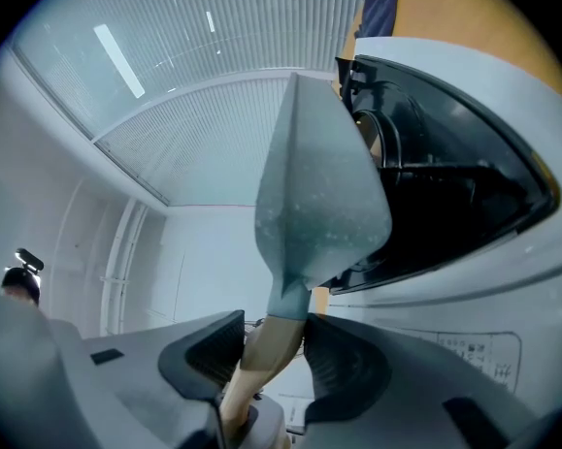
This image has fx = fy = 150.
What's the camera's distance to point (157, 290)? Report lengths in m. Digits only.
1.29
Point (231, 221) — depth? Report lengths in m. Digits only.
1.50
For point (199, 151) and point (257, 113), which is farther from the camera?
point (199, 151)
